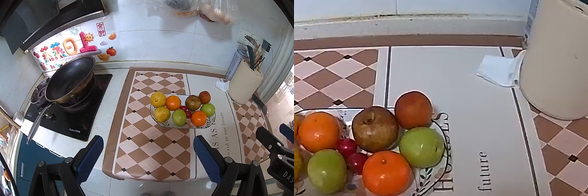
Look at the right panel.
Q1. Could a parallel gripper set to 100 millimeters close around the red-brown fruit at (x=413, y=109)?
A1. Yes

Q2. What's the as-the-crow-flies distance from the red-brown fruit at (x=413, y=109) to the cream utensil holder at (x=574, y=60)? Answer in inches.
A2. ~9.7 inches

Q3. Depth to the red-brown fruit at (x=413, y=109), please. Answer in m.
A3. ~0.432 meters

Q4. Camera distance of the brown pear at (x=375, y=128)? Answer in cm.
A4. ~42.7 centimeters

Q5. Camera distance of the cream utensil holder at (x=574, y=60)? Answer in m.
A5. ~0.406 meters

